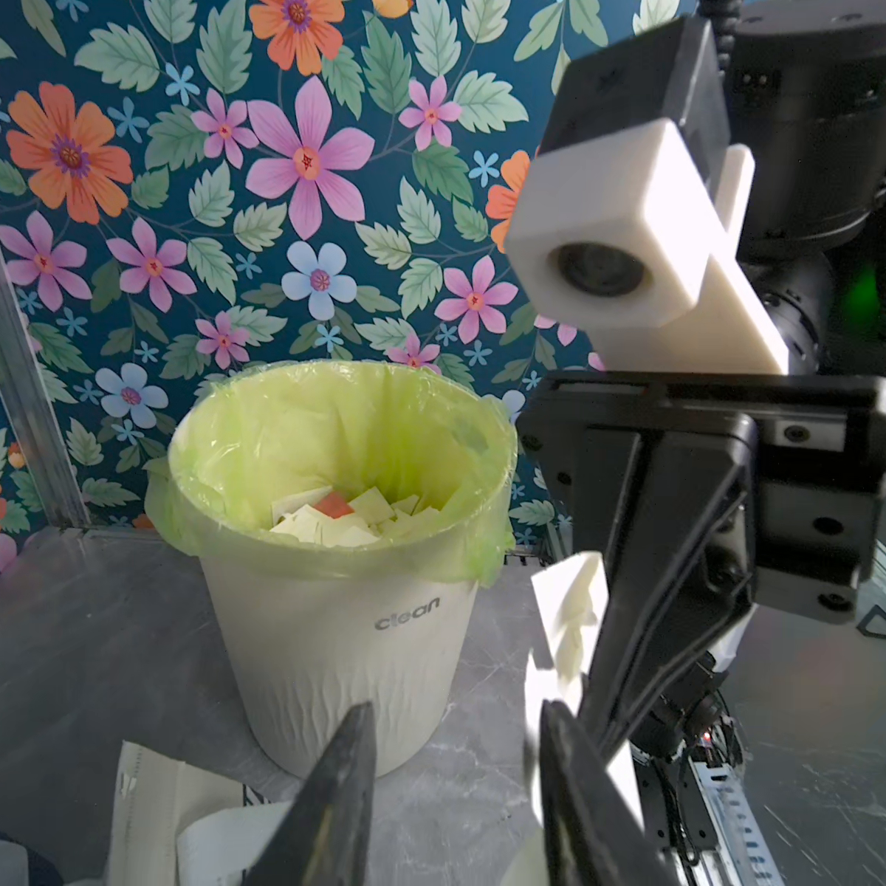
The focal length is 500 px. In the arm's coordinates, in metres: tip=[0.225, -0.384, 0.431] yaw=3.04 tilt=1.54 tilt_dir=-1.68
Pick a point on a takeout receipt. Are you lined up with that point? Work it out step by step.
Takeout receipt: at (570, 613)
Spot straight below the gripper: below the picture
Offset right in the picture ~ 0.025 m
Offset up in the picture ~ 0.026 m
Picture right, in the arm's axes = (cos(yaw), sin(yaw)) = (cos(3.04), sin(3.04)) = (-0.995, 0.101)
Picture up, in the arm's axes = (-sin(yaw), cos(yaw)) = (-0.101, -0.995)
Move = offset right * picture right + offset up * picture up = 0.025 * (-0.995, 0.101) + 0.026 * (-0.101, -0.995) = (-0.028, -0.023) m
Target = tip + move = (0.225, -0.384) + (-0.028, -0.023) = (0.197, -0.407) m
Distance to move = sqrt((-0.028)**2 + (-0.023)**2) = 0.036 m
Lined up (within 0.02 m)? 0.036 >= 0.02, so no
